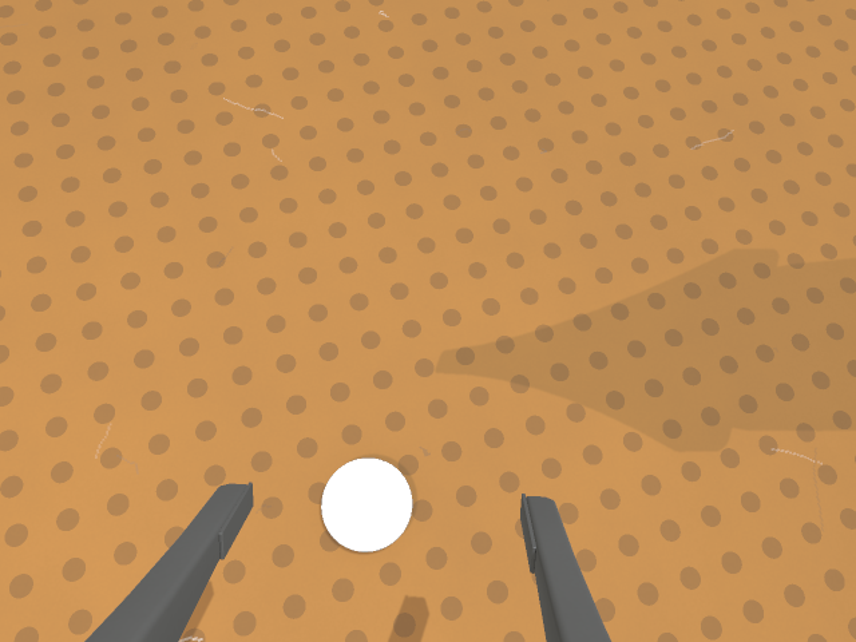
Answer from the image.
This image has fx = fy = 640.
Operator: Along the approach axis only, how far from the fingertips to the coin in inches? No need to be exact. Just the number.
Robot: 2
Operator: TCP to the surface at column 242, row 58, side/vertical/depth components in inches? No need to be exact. Just the number. Use signs: + is right and up and forward.
Robot: -2, 4, 5
Operator: Tell me the along-axis distance from the gripper's tips to the surface at column 816, row 111. Answer in inches. No need to be exact. Just the number.
Robot: 6
